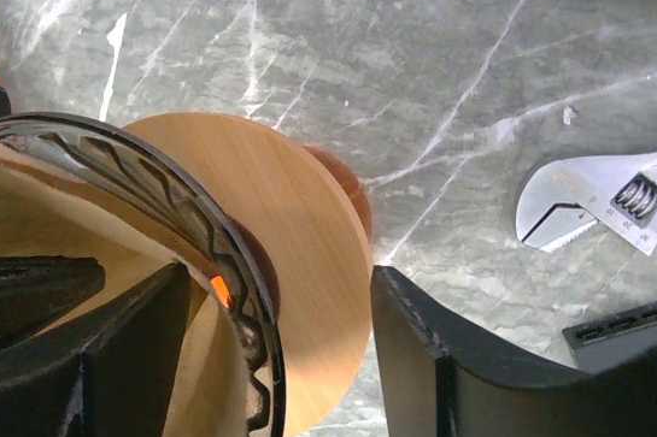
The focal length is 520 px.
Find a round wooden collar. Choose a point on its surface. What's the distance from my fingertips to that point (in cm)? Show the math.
Where the fingertips would meet: pixel (279, 275), depth ≈ 14.9 cm
Round wooden collar: pixel (267, 181), depth ≈ 16.5 cm
Forward = object depth − fingertip depth = 16.5 − 14.9 = 1.6 cm
Right of the fingertips ≈ -0.5 cm
Down from the fingertips ≈ -2.8 cm
Total distance = √(forward² + right² + down²) = √(1.6² + (-0.5)² + (-2.8)²) = 3.3 cm
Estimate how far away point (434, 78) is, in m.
0.280
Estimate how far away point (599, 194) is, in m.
0.255
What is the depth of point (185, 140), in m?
0.169
